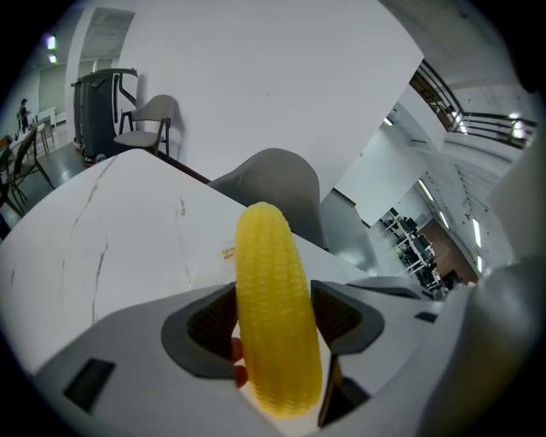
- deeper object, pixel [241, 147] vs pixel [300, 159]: pixel [241, 147]
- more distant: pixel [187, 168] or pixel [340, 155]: pixel [187, 168]
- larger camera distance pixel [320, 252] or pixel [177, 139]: pixel [177, 139]
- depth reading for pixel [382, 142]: 236.0 cm
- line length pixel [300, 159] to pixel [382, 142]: 365.0 cm
